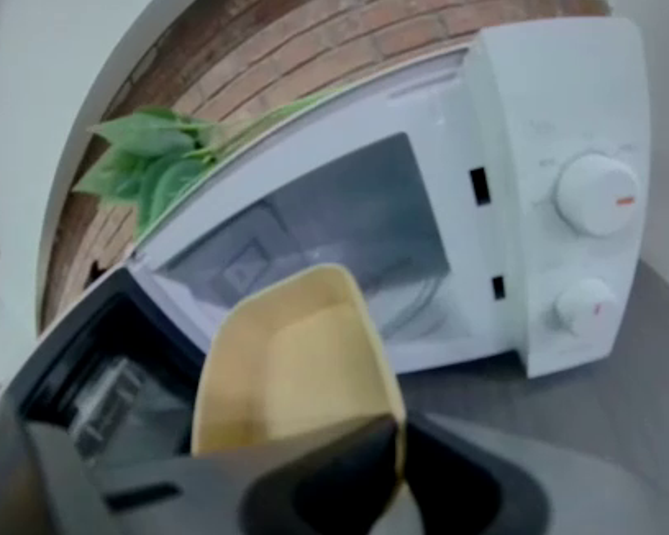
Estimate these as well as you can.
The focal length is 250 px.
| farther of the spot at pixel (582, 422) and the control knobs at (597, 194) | The spot at pixel (582, 422). |
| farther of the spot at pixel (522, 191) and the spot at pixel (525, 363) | The spot at pixel (525, 363). |
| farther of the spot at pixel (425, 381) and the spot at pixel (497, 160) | The spot at pixel (425, 381). |
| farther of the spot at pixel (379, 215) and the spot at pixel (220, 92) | The spot at pixel (220, 92). |
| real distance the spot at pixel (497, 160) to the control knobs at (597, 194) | 0.052 m. |
